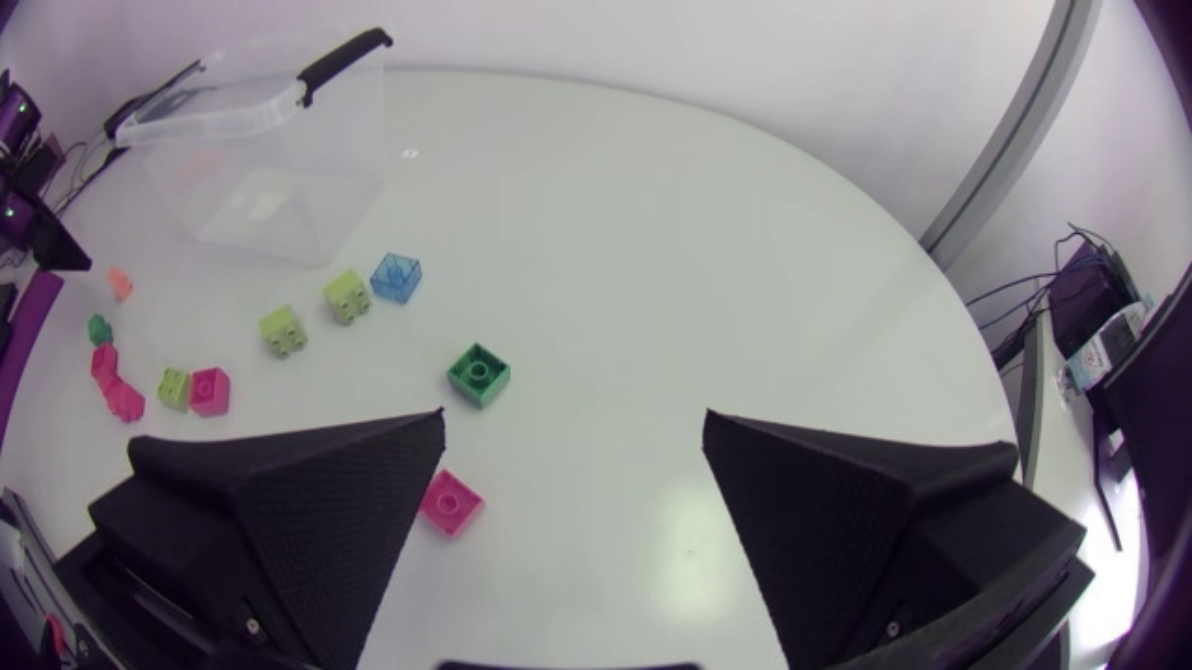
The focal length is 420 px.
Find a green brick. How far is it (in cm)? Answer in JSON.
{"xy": [479, 373], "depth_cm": 28.8}
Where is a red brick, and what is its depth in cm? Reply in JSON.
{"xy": [449, 501], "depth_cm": 23.0}
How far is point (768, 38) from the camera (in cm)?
50.8
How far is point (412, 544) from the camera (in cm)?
22.4
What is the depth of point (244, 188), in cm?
26.1
